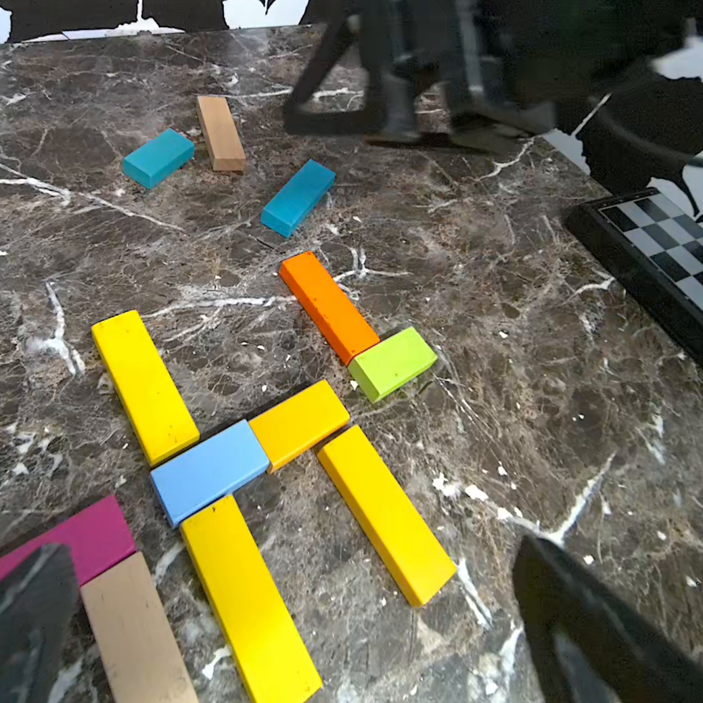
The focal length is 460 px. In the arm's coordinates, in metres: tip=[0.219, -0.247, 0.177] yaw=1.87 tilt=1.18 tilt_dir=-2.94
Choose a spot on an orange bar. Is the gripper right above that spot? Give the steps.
Orange bar: at (306, 275)
Going straight down, the gripper lands at: (208, 644)
Gap right in the picture ≈ 0.049 m
Gap up in the picture ≈ 0.218 m
Picture right, in the arm's axes = (cos(yaw), sin(yaw)) = (cos(1.87), sin(1.87)) = (-0.295, 0.956)
Picture up, in the arm's axes = (-sin(yaw), cos(yaw)) = (-0.956, -0.295)
Move = gap right · picture right + gap up · picture up = 0.049 · (-0.295, 0.956) + 0.218 · (-0.956, -0.295) = (-0.223, -0.017) m
New position = tip + move = (0.219, -0.247) + (-0.223, -0.017) = (-0.004, -0.264) m
Length of the move = √((-0.223)² + (-0.017)²) = 0.224 m
Lined up (within 0.02 m)? 0.224 ≥ 0.02, so no
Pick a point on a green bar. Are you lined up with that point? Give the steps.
Green bar: at (387, 365)
Going straight down, the gripper lands at: (208, 644)
Gap right in the picture ≈ 0.106 m
Gap up in the picture ≈ 0.150 m
Picture right, in the arm's axes = (cos(yaw), sin(yaw)) = (cos(1.87), sin(1.87)) = (-0.295, 0.956)
Picture up, in the arm's axes = (-sin(yaw), cos(yaw)) = (-0.956, -0.295)
Move = gap right · picture right + gap up · picture up = 0.106 · (-0.295, 0.956) + 0.150 · (-0.956, -0.295) = (-0.175, 0.057) m
New position = tip + move = (0.219, -0.247) + (-0.175, 0.057) = (0.044, -0.190) m
Length of the move = √((-0.175)² + 0.057²) = 0.184 m
Lined up (within 0.02 m)? 0.184 ≥ 0.02, so no
